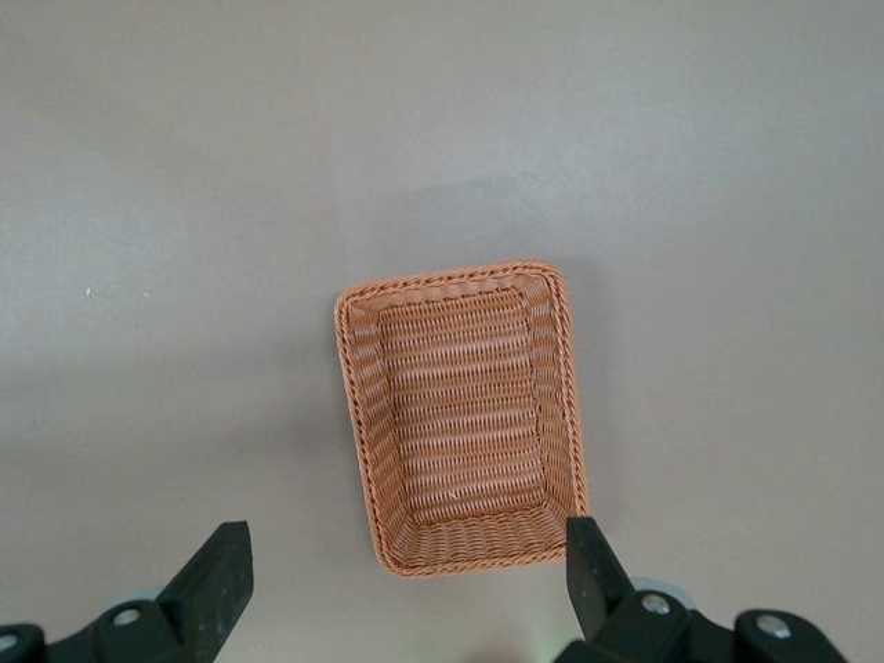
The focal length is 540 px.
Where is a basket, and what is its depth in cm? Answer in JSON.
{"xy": [459, 358], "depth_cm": 62.7}
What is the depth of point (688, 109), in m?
0.570
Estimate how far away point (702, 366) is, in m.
0.619
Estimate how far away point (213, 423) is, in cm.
65.1
